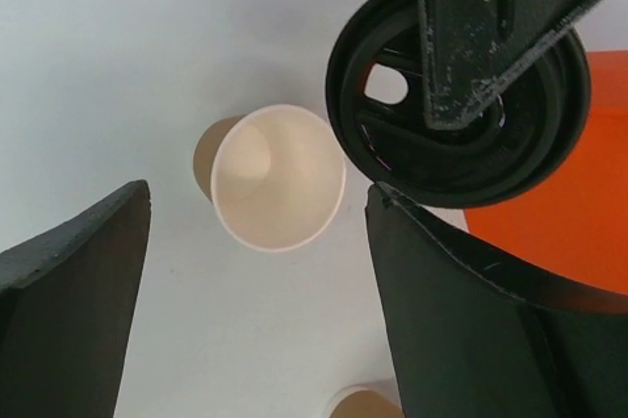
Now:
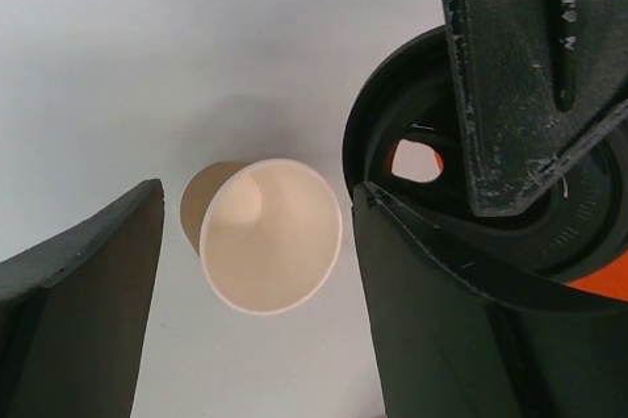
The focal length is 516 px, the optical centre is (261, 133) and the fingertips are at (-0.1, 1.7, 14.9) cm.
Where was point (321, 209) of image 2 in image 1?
[322, 147]
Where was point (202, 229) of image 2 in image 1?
[213, 175]
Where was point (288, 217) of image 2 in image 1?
[292, 158]
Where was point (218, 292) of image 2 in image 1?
[231, 231]
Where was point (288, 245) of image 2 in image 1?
[293, 186]
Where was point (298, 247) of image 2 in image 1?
[303, 187]
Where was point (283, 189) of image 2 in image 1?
[284, 133]
